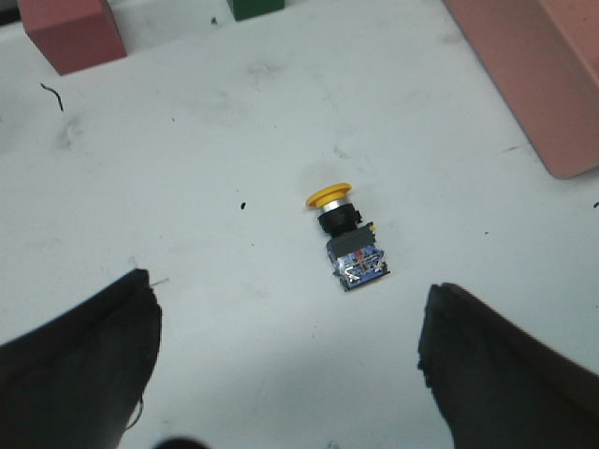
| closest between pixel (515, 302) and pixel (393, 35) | pixel (515, 302) |
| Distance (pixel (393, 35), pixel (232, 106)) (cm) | 16.3 |
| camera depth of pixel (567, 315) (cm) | 34.5 |
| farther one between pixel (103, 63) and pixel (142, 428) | pixel (103, 63) |
